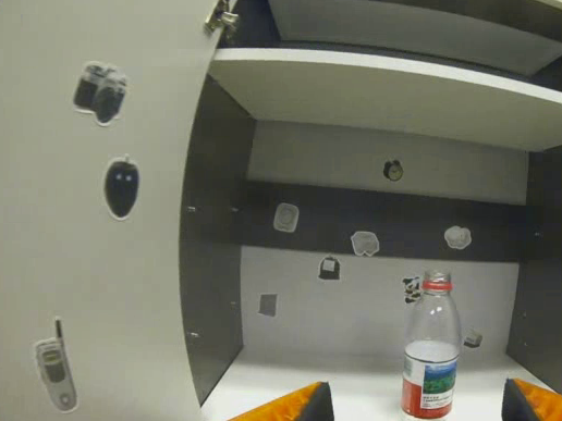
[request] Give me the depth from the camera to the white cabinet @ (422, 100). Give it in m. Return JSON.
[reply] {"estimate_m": 0.368}
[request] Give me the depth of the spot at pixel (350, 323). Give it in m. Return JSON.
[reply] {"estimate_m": 0.568}
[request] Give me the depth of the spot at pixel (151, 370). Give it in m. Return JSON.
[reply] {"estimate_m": 0.244}
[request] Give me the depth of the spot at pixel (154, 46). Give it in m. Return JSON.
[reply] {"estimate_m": 0.221}
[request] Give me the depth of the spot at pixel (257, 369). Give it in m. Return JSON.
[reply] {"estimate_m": 0.507}
